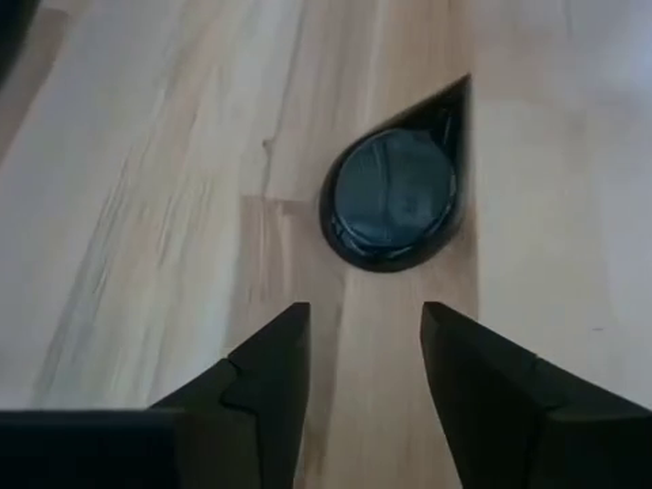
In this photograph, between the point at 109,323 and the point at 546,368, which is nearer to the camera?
the point at 546,368

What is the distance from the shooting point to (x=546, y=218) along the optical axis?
0.16m

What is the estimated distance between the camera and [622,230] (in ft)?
0.51

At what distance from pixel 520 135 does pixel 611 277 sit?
0.06 meters

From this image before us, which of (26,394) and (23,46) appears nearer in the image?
(26,394)

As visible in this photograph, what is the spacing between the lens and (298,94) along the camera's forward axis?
0.18 m

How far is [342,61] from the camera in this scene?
0.617ft

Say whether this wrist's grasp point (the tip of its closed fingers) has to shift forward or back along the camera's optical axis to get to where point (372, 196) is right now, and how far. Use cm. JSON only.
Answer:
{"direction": "forward", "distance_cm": 3.6}

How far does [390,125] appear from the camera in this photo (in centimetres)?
17.2

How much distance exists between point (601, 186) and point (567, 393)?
12.8cm

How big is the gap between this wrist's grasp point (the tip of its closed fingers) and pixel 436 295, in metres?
0.04

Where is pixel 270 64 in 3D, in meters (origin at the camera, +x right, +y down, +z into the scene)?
(-0.023, -0.076, 0.187)

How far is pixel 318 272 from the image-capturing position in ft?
0.48

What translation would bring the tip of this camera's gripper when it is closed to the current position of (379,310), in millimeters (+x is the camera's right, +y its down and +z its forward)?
(6, 1, 32)

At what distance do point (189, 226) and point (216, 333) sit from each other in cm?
4.0

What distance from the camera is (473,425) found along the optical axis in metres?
0.08

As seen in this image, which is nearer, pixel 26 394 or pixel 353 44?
pixel 26 394

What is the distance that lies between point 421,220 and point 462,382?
0.07m

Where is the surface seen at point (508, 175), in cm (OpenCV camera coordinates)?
(6.8, -2.6, 16.4)

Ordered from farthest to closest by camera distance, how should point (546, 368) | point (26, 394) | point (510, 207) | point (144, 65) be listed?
point (144, 65)
point (510, 207)
point (26, 394)
point (546, 368)

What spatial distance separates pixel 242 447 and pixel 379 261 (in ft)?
0.33

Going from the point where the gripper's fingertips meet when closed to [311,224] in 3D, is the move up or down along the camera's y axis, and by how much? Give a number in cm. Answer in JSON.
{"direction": "up", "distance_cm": 2.7}

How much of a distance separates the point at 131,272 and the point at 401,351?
9.2 centimetres

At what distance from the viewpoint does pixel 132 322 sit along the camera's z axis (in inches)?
5.47

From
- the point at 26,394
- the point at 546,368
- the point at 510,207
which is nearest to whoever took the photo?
the point at 546,368

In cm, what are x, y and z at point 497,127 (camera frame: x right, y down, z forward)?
(6.8, -4.7, 17.4)

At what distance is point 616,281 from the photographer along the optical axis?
146 millimetres
